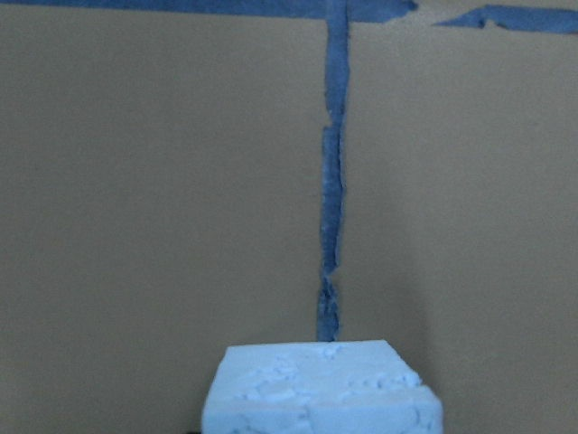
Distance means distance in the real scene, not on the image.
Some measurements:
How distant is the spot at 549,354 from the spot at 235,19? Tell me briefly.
I'd say 0.186 m.
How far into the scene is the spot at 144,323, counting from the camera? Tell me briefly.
0.162 m from the camera.
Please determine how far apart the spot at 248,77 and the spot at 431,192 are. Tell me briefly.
~0.086 m
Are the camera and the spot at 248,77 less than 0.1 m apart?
no
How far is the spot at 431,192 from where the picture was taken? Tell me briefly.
Close to 0.169 m.
